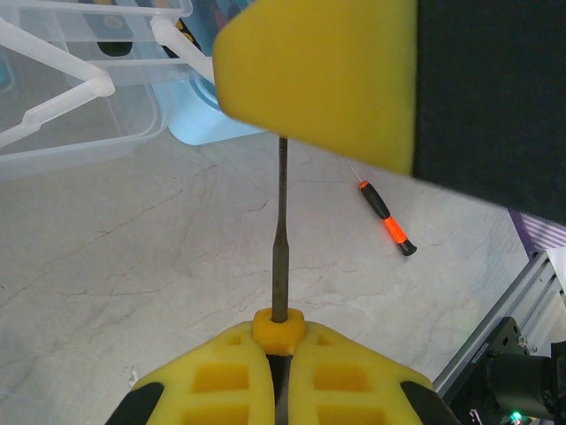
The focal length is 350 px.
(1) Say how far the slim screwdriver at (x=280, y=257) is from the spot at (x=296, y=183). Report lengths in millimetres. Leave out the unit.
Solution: 237
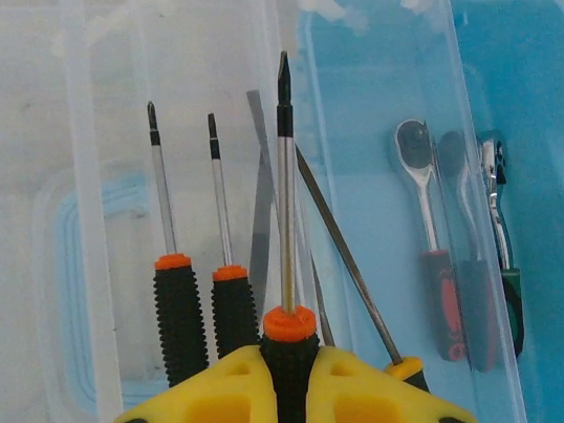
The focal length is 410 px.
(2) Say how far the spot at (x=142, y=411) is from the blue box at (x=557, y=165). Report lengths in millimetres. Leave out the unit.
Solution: 250
